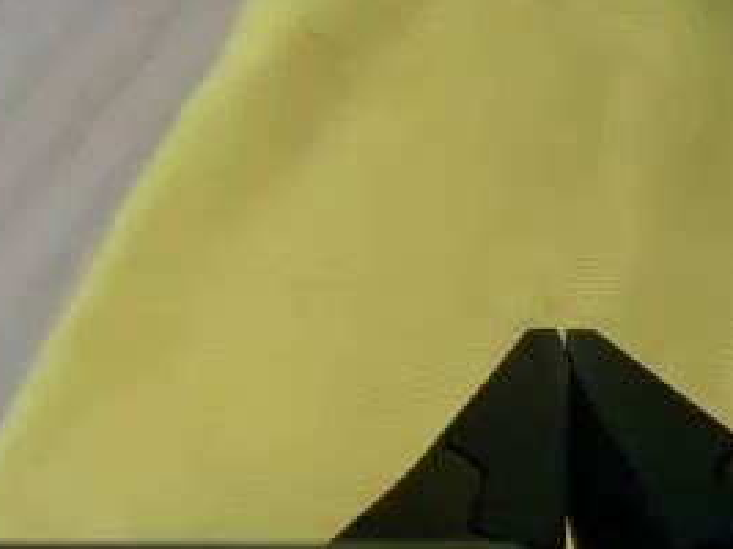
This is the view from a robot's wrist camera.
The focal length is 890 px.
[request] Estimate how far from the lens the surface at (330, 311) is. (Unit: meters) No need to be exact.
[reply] around 0.20 meters
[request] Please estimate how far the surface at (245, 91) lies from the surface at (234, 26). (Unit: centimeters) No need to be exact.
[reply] around 3 centimeters
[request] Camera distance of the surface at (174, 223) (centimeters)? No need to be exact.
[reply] around 22 centimeters
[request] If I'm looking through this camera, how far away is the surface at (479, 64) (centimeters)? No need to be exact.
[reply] around 23 centimeters
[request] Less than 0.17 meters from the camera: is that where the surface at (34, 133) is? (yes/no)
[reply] no
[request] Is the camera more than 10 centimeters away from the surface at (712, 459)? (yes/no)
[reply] no
